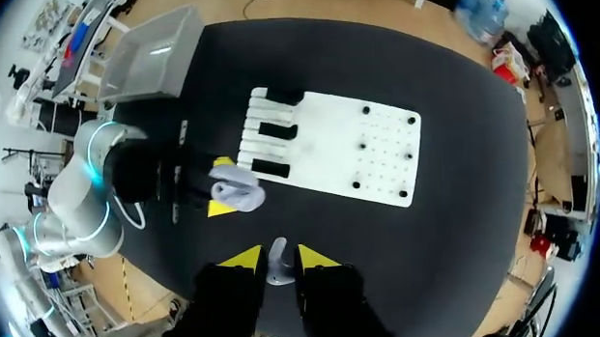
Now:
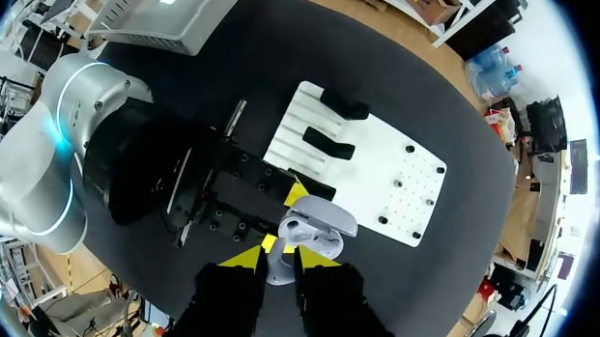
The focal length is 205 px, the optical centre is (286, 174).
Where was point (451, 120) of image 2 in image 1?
[413, 68]
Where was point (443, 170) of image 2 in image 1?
[416, 119]
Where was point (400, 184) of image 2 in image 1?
[365, 146]
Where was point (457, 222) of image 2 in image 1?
[456, 171]
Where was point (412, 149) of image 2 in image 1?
[367, 109]
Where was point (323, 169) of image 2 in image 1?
[285, 152]
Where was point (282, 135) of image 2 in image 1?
[247, 135]
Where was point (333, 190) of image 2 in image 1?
[287, 166]
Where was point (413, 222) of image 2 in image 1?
[395, 181]
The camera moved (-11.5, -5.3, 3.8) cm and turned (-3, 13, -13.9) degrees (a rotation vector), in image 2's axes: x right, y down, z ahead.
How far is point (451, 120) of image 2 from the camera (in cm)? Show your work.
In image 1: (413, 68)
Lens distortion: too large to triangulate
Estimated depth ~ 29.4 cm
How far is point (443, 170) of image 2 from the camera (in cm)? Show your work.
In image 1: (416, 119)
Lens distortion: too large to triangulate
Estimated depth ~ 27.6 cm
